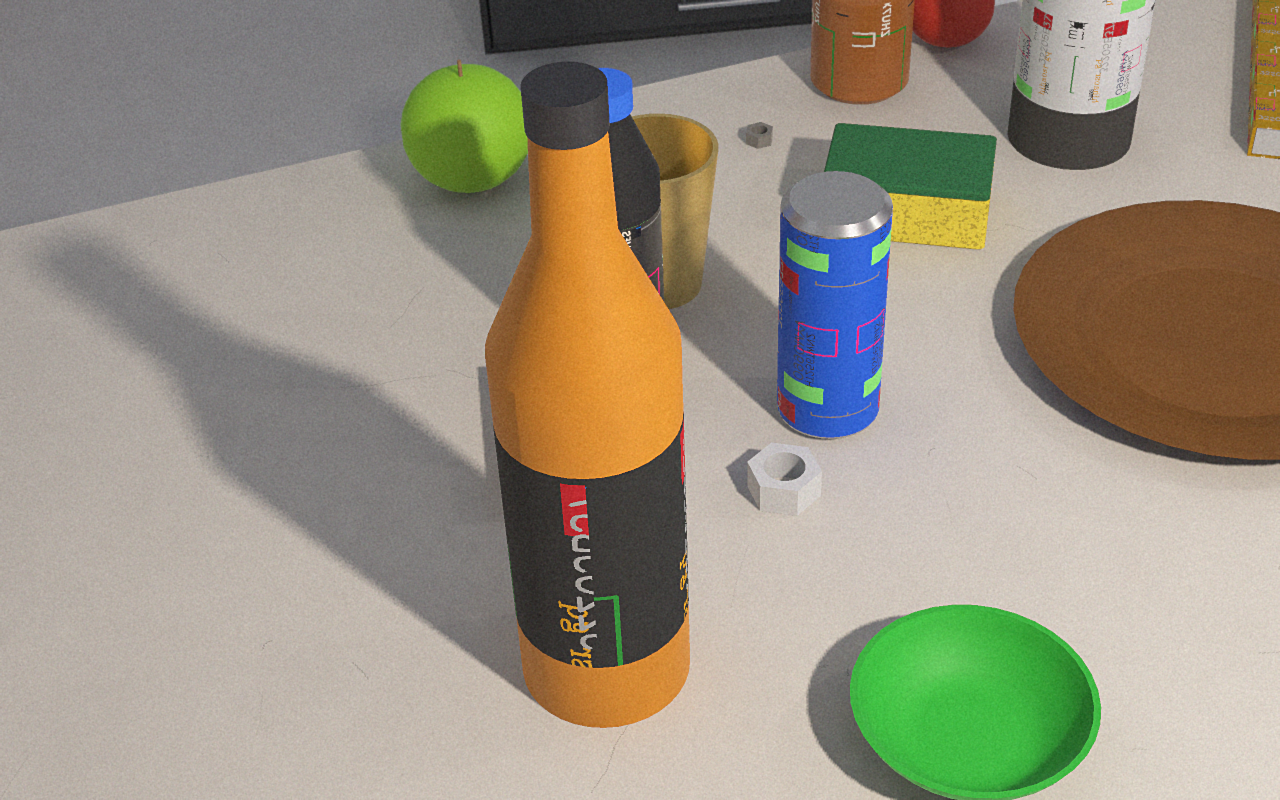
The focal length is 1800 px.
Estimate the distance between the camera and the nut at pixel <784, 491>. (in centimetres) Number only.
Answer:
87.2
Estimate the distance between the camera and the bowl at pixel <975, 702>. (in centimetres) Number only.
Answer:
78.5
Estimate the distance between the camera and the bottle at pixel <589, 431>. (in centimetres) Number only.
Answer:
67.3
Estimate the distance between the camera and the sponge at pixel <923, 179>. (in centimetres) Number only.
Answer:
102.5
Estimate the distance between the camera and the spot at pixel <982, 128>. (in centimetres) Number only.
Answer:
113.6
